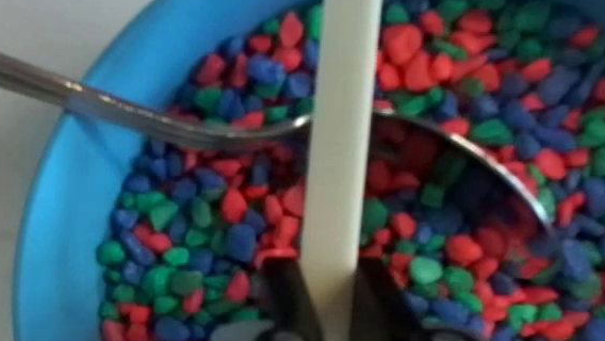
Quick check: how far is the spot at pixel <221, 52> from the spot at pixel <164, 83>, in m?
~0.015 m

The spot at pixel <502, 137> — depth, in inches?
Estimated at 7.3 in.

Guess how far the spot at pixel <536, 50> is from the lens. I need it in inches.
About 7.3 in from the camera.

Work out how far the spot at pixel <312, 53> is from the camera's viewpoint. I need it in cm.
Somewhere near 18.3 cm.

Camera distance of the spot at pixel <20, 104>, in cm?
The depth is 23.3 cm.

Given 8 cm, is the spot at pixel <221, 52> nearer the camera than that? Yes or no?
No.

